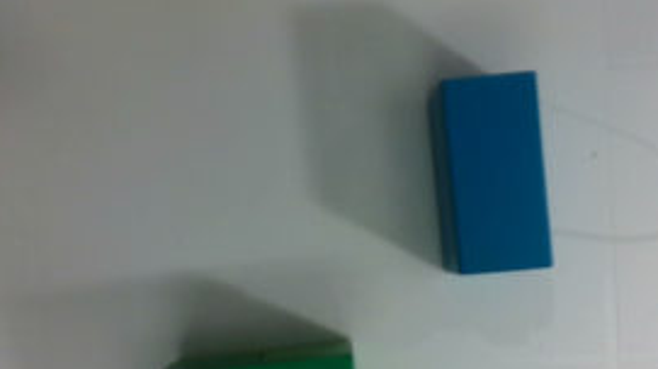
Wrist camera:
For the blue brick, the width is 3.3 centimetres.
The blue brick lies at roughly 22.5 centimetres from the camera.
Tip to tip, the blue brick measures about 5.8 centimetres.
